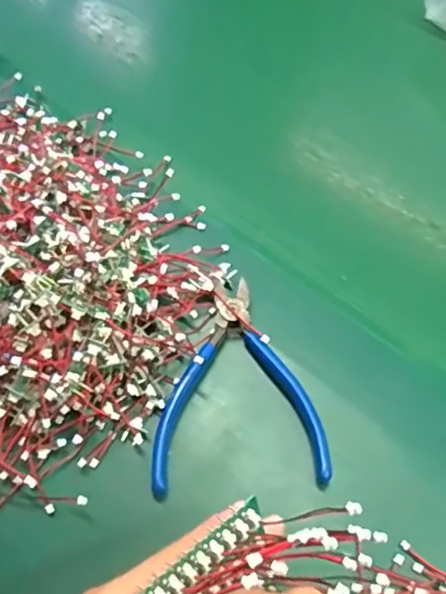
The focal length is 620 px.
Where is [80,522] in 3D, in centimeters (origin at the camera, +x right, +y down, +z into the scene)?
(-8.1, 12.8, 33.7)

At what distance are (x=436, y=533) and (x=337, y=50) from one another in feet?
2.281

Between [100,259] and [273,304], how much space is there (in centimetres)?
11.0

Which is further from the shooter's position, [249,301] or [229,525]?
[249,301]

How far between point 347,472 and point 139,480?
0.123 metres

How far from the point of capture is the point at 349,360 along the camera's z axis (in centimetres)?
38.2

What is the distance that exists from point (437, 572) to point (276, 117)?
0.730 metres

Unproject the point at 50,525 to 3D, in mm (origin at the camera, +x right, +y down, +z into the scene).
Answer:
(-98, 129, 335)

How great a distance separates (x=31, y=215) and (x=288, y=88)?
0.604 meters

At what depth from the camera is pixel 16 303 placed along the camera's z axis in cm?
36.6

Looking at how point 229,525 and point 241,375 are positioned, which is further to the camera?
point 241,375

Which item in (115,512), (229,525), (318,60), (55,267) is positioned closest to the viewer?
(229,525)

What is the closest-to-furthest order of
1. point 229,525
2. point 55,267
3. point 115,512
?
point 229,525, point 115,512, point 55,267

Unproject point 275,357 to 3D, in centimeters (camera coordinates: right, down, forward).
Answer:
(3.3, 3.8, 38.1)

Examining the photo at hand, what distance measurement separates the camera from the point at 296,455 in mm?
357

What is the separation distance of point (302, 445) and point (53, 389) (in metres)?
0.149

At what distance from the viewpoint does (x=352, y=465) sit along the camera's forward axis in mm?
353

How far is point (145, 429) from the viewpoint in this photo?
365 mm

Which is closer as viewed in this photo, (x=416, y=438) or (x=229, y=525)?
(x=229, y=525)

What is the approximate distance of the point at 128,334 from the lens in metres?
0.374

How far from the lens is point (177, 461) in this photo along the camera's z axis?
1.177 ft

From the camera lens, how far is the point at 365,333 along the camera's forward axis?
389 mm

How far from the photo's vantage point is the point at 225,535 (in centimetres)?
25.2
